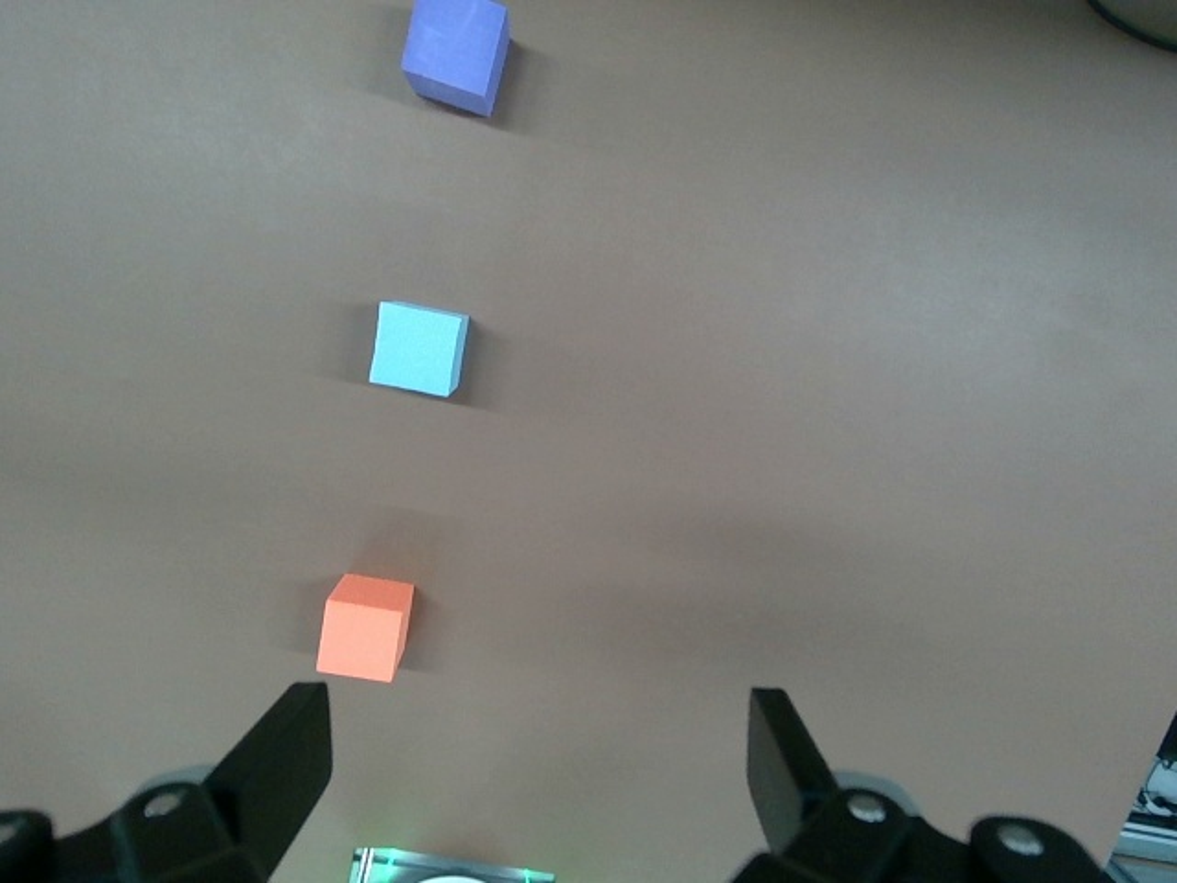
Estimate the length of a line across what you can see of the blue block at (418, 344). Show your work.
Actual size ~ 6.1 cm
Endpoints: (411, 390), (425, 307)
Size in the image = sqrt((425 - 411)**2 + (390 - 307)**2) = 84 px
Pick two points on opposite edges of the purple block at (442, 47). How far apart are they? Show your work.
Actual size ~ 6.8 cm
Endpoints: (405, 39), (503, 62)
Size in the image = sqrt((503 - 405)**2 + (62 - 39)**2) = 101 px
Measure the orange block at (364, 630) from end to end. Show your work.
Actual size ~ 8.0 cm
Endpoints: (356, 677), (373, 579)
Size in the image = sqrt((373 - 356)**2 + (677 - 579)**2) = 99 px
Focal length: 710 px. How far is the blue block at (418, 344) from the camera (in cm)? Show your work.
Distance from the camera = focal length * actual size / size in the image = 710 * 6.1 / 84 = 51.6 cm
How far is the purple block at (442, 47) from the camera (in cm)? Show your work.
Distance from the camera = focal length * actual size / size in the image = 710 * 6.8 / 101 = 47.8 cm
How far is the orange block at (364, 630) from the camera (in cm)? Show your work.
Distance from the camera = focal length * actual size / size in the image = 710 * 8.0 / 99 = 57.4 cm
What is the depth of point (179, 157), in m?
0.533
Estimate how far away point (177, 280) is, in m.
0.551
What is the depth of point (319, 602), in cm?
61.6
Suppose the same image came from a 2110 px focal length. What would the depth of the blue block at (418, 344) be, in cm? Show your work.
Distance from the camera = focal length * actual size / size in the image = 2110 * 6.1 / 84 = 153.2 cm
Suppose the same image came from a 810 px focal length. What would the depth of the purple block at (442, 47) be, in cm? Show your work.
Distance from the camera = focal length * actual size / size in the image = 810 * 6.8 / 101 = 54.5 cm
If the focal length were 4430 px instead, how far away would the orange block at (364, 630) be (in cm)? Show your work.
Distance from the camera = focal length * actual size / size in the image = 4430 * 8.0 / 99 = 358.0 cm
